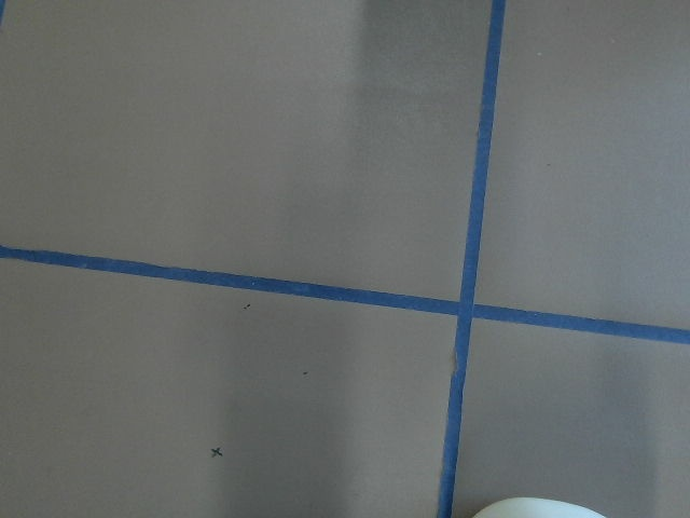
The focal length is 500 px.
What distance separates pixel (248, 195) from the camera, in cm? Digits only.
37.8
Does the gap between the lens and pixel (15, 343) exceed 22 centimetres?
Yep
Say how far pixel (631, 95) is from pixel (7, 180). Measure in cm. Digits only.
48.3
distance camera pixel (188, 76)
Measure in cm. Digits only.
38.9
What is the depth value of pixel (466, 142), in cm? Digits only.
37.5
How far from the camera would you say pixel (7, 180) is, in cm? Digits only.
38.8
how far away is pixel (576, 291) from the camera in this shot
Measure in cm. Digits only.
36.2
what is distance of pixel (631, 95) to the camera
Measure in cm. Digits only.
37.3
